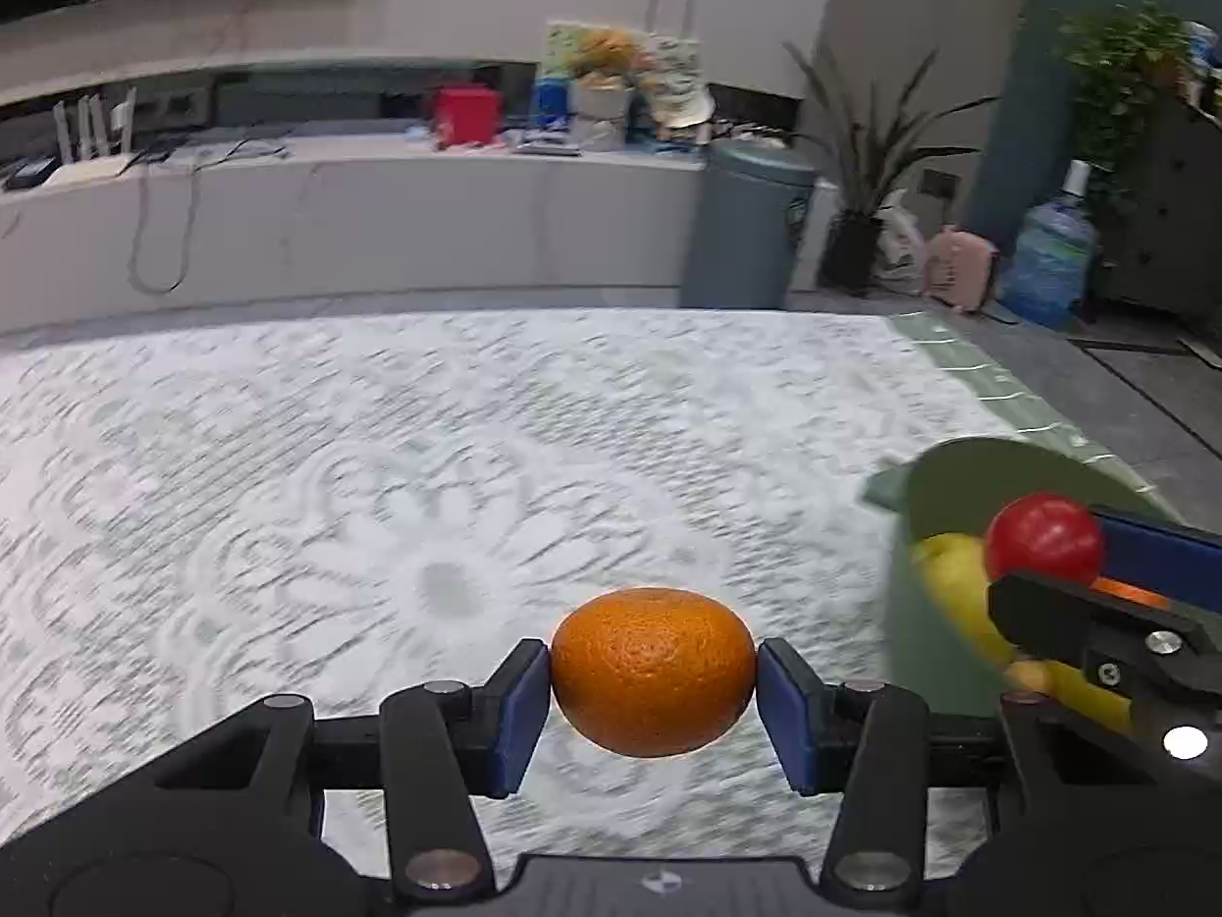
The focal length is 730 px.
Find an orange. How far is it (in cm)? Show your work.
Pixel: (654, 670)
Edges: (652, 587), (652, 756)
Size in the image = 756 - 587 = 169 px
True size ≈ 3.5 cm
Distance = focal length * true size / size in the image = 730 * 3.5 / 169 = 15.1 cm
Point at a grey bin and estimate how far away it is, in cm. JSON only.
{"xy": [757, 191], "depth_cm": 144.3}
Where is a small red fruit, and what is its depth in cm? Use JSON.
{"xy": [1040, 532], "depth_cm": 15.6}
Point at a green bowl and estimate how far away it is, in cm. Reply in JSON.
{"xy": [959, 484], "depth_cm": 33.7}
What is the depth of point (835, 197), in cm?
178.6
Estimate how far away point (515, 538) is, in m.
0.346
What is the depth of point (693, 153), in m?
1.669
